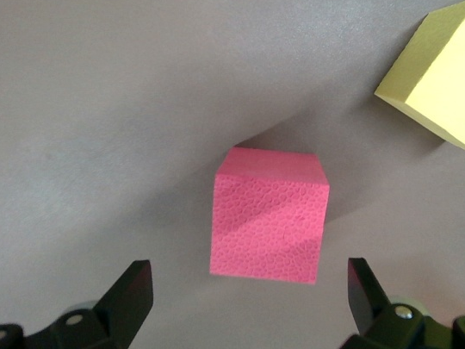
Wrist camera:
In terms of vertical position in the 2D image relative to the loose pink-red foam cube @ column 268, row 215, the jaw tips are further down.
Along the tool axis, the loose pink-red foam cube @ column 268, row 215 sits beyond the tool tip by 0.014m.
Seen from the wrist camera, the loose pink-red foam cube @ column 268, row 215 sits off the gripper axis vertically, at 0.020m up.
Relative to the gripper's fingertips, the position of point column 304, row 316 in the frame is lower.
